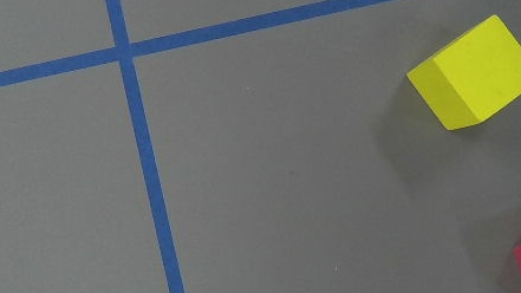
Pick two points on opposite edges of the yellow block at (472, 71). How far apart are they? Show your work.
Real size ≈ 5.0 cm
Edges: (450, 42), (499, 108)
Size in pixels = √((499 - 450)² + (108 - 42)²) = 82 px
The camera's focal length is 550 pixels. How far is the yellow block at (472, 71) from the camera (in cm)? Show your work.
Depth = focal length × real size / size in pixels = 550 × 5.0 / 82 = 33.5 cm
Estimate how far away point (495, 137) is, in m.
0.385
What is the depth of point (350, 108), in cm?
38.5
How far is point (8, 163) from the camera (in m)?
0.380
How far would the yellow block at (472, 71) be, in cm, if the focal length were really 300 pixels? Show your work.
Depth = focal length × real size / size in pixels = 300 × 5.0 / 82 = 18.3 cm
